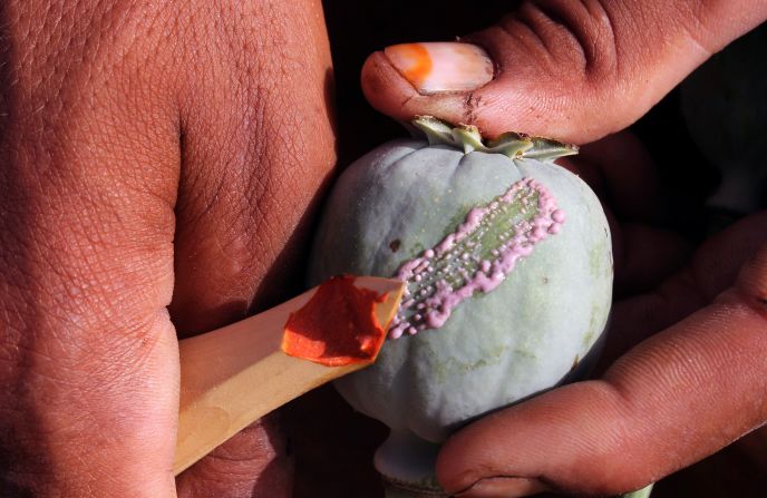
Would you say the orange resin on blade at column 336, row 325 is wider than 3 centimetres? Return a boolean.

False

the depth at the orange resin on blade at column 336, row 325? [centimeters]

Approx. 18.9 centimetres

